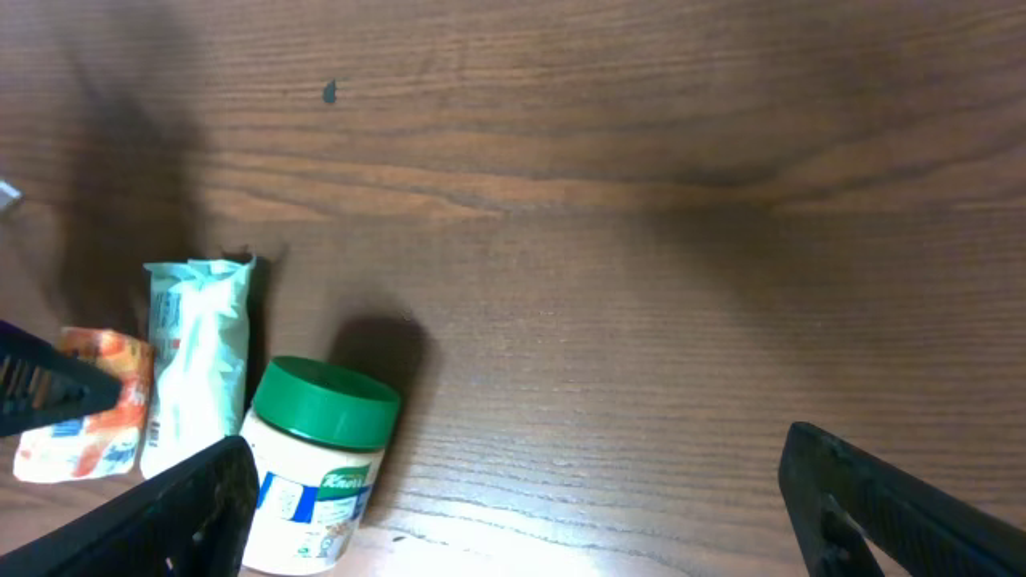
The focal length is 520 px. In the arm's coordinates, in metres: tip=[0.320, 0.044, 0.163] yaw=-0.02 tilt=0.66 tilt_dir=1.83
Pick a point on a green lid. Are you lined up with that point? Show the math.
Green lid: at (318, 399)
Going straight down, the gripper lands at: (583, 424)
Gap right in the picture ~ -0.108 m
Gap up in the picture ~ 0.012 m
Picture right, in the arm's axes = (cos(yaw), sin(yaw)) = (cos(-0.02), sin(-0.02)) = (1.000, -0.020)
Picture up, in the arm's axes = (-sin(yaw), cos(yaw)) = (0.020, 1.000)
Move = gap right * picture right + gap up * picture up = -0.108 * (1.000, -0.020) + 0.012 * (0.020, 1.000) = (-0.108, 0.014) m
New position = tip + move = (0.320, 0.044) + (-0.108, 0.014) = (0.212, 0.058) m
Distance to move = sqrt((-0.108)**2 + 0.014**2) = 0.109 m
Lined up (within 0.02 m)? 0.109 >= 0.02, so no
